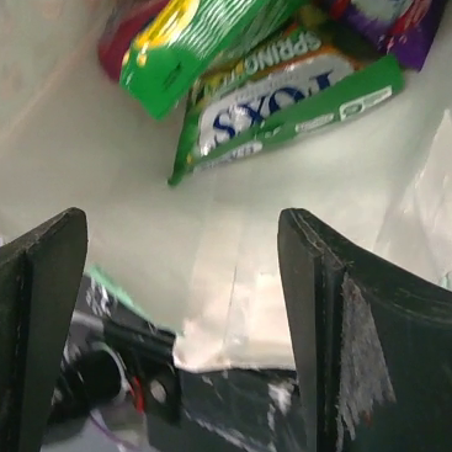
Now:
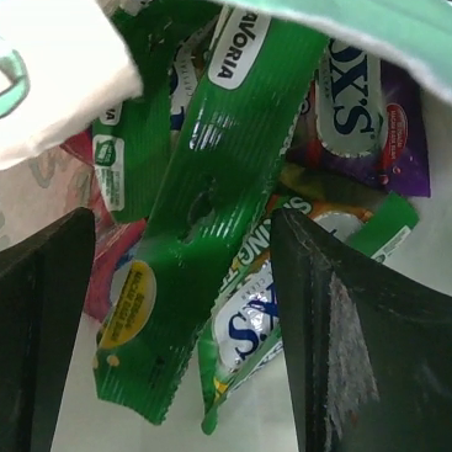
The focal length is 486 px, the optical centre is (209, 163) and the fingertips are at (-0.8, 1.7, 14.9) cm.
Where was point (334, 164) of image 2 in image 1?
[353, 18]
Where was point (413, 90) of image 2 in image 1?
out of view
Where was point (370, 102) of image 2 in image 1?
out of view
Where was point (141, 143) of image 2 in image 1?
out of view
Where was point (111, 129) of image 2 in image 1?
out of view
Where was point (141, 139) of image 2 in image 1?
out of view
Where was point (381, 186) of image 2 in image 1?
[384, 49]
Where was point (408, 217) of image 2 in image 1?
[394, 81]
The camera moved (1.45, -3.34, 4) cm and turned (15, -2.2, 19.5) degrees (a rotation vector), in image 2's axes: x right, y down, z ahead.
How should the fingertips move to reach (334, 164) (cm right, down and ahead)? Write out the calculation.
In image 1: (353, 18)
Lens distortion: small
With the camera's turn undone = (353, 18) rotated by (-15, 2.2, -19.5) degrees = (331, 106)
Shift in y = 106 - 164 = -58 px
Pixels from centre = 106 - 163 = -57 px
Depth = (focal length * move down - pixels from centre * move ahead) / shift = (486 * (-3.34) - (-57) * 4) / (-58) = (-1623.24 - (-228)) / (-58) = -1395.24 / (-58) = 24.1 cm
Right of the camera = (x - centre x) * depth / focal length = (334 - 209) * 24.1 / 486 = 6.2 cm
Down from the camera = (y - centre y) * depth / focal length = (164 - 163) * 24.1 / 486 = 0.0 cm
From the fingertips = (right, down, depth) - fingertips = (6.2, 0.0, 24.1) - (-0.8, 1.7, 14.9) = (7.0, -1.7, 9.2) cm
Would closing now pinch that exact spot? no
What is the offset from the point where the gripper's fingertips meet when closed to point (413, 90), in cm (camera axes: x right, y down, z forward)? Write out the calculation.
In image 1: out of view, so can't triangulate
Depth: about 22.4 cm
Right of the camera = (x - centre x) * depth / focal length = (413 - 209) * 22.4 / 486 = 9.4 cm
Down from the camera = (y - centre y) * depth / focal length = (90 - 163) * 22.4 / 486 = -3.4 cm
From the fingertips = (right, down, depth) - fingertips = (9.4, -3.4, 22.4) - (-0.8, 1.7, 14.9) = (10.2, -5.1, 7.5) cm
Would closing now pinch that exact spot? no
